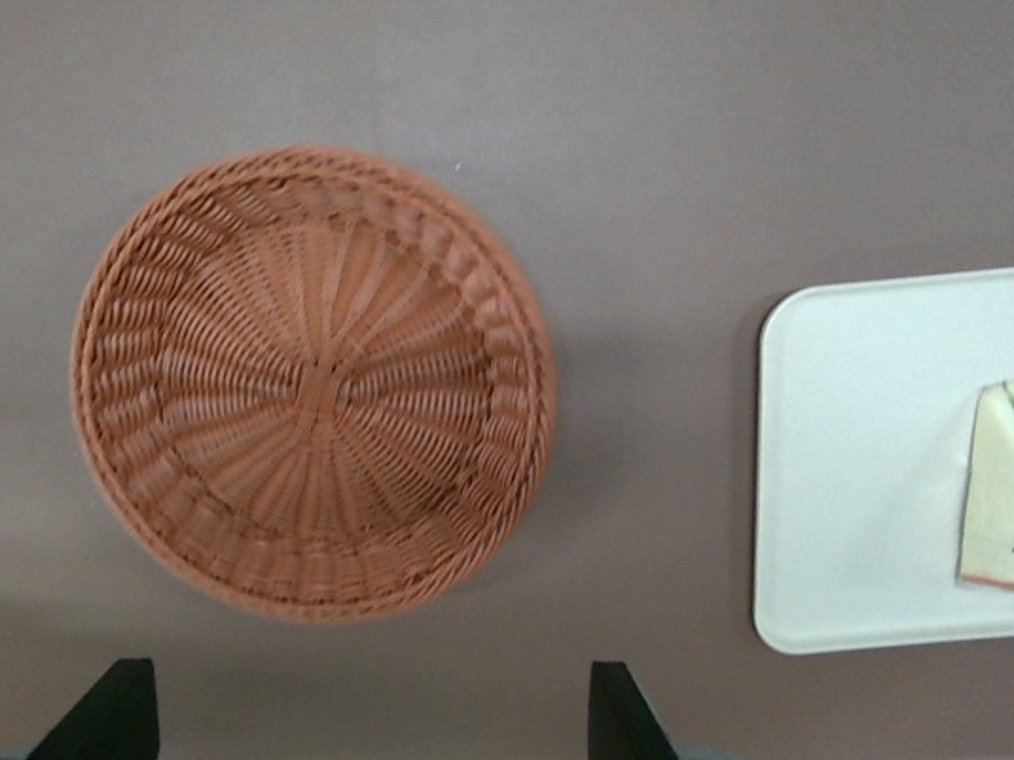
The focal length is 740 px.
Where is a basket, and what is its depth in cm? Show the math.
Position in the image: (311, 378)
Opposite edges: (71, 384), (554, 384)
Span in the image = 554 - 71 = 483 px
True span ~ 28.7 cm
Distance = focal length * true span / span in the image = 740 * 28.7 / 483 = 44.0 cm
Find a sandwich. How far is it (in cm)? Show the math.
Position in the image: (1001, 512)
Opposite edges: (995, 385), (995, 584)
Span in the image = 584 - 385 = 199 px
True span ~ 13.2 cm
Distance = focal length * true span / span in the image = 740 * 13.2 / 199 = 49.1 cm
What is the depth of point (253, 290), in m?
0.463
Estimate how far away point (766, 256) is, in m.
0.467
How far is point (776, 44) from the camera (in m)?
0.433
